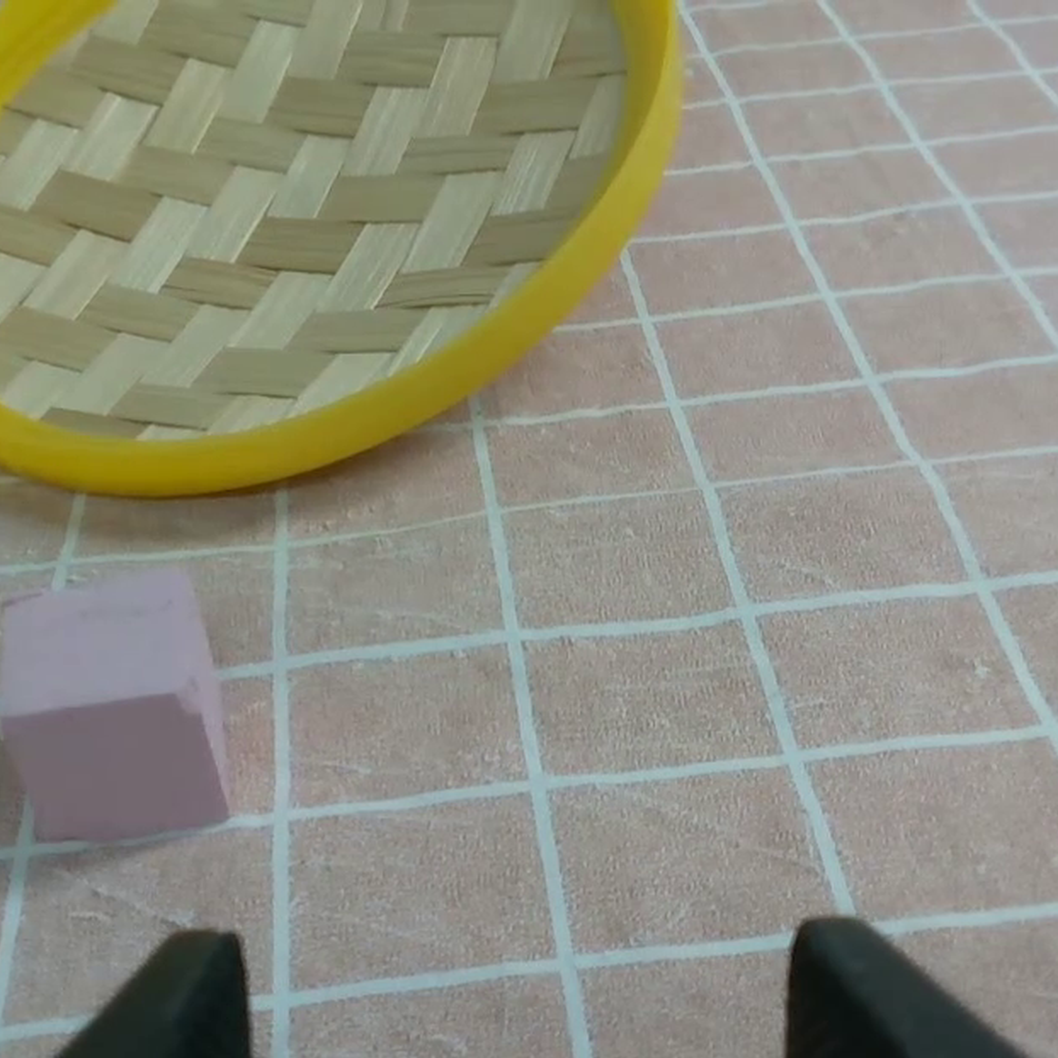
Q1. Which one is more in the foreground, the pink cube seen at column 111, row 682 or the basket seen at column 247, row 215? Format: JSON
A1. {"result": "pink cube"}

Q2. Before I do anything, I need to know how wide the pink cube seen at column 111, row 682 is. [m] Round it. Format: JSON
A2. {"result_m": 0.04}

